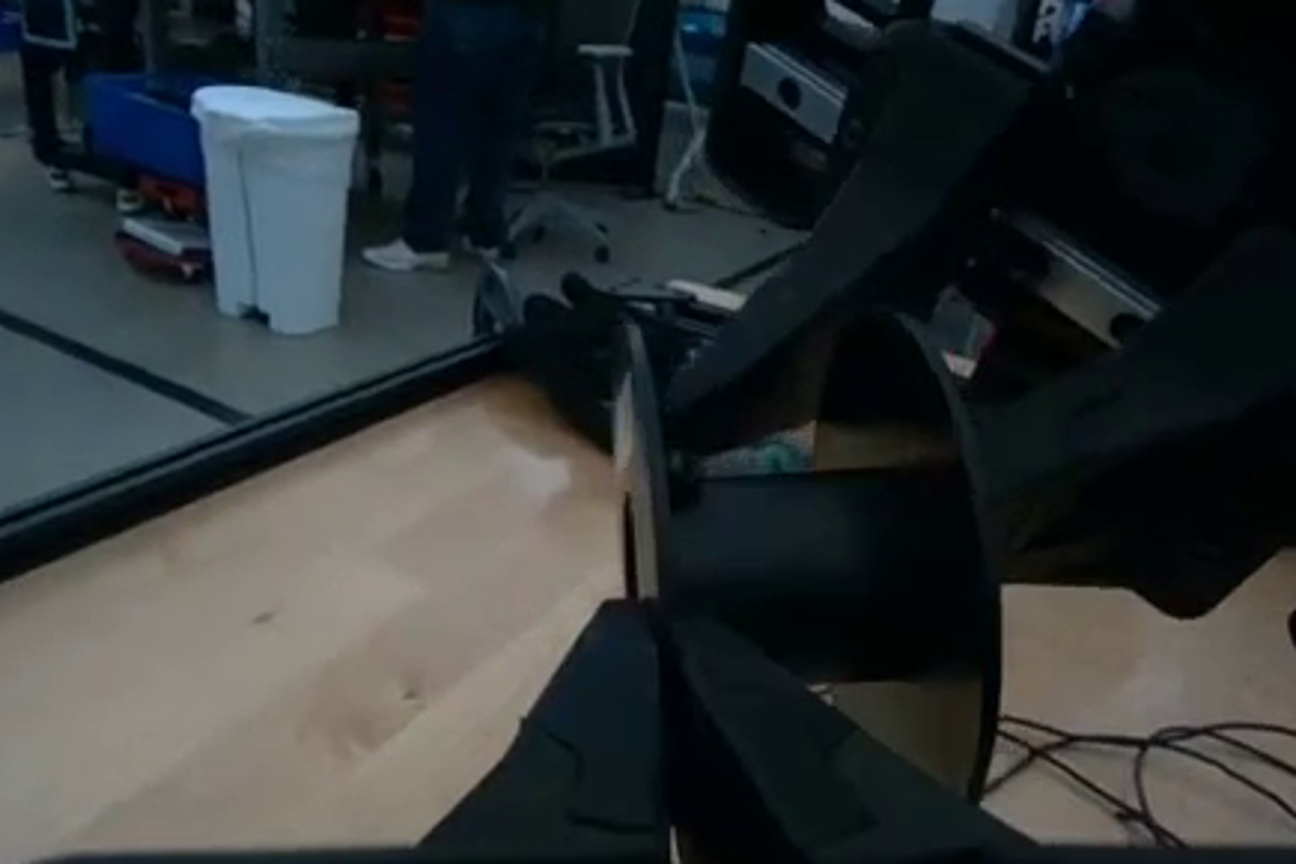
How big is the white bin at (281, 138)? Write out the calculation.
Physical size ~ 62.7 cm
Edge pixels: (274, 90), (274, 329)
Size in the image = 329 - 90 = 239 px
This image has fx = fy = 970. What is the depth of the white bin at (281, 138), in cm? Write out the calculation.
Distance from the camera = focal length * physical size / size in the image = 970 * 62.7 / 239 = 254.5 cm
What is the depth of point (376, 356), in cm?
264.2
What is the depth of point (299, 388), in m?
2.383
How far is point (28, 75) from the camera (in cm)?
331.6
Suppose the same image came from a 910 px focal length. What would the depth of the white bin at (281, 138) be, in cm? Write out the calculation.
Distance from the camera = focal length * physical size / size in the image = 910 * 62.7 / 239 = 238.7 cm
